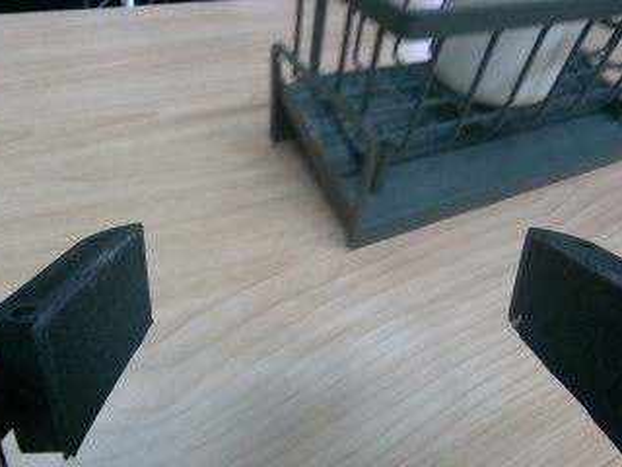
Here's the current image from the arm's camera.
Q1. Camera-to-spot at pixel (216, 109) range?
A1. 27.3 centimetres.

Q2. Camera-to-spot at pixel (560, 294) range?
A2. 8.3 centimetres.

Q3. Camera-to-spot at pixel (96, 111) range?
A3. 25.8 centimetres.

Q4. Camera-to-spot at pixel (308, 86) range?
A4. 22.3 centimetres.

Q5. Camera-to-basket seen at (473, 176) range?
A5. 22.4 centimetres.

